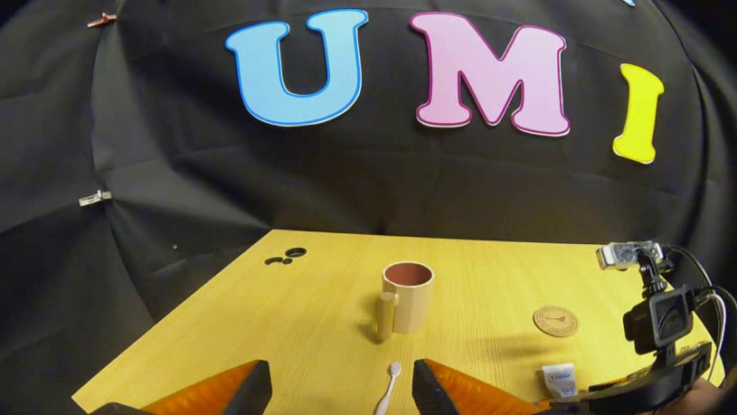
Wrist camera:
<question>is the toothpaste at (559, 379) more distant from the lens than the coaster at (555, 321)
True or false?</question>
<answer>false</answer>
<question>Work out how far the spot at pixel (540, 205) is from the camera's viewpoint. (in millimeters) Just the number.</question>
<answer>628</answer>
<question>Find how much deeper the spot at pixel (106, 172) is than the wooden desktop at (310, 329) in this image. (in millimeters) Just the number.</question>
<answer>121</answer>
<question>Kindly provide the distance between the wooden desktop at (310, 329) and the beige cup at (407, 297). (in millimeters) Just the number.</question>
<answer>163</answer>
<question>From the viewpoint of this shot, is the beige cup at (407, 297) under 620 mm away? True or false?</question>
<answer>true</answer>
